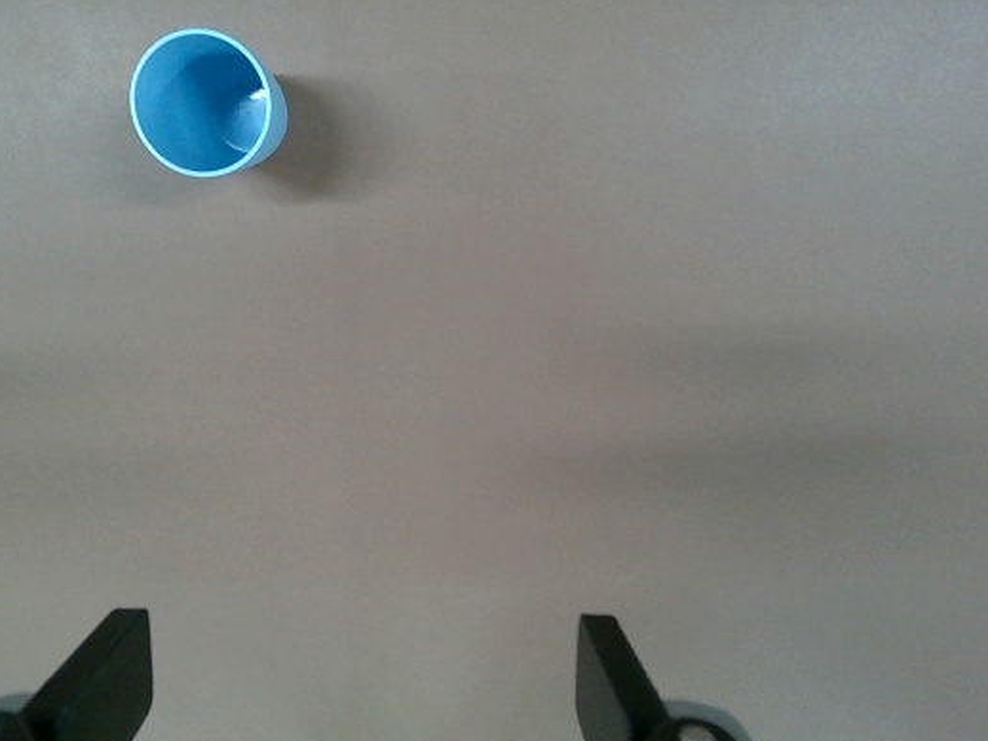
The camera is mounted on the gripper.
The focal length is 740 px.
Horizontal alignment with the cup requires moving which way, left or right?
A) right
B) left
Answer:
B
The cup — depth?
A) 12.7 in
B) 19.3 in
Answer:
B
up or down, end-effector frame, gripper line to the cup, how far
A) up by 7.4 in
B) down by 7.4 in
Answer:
A
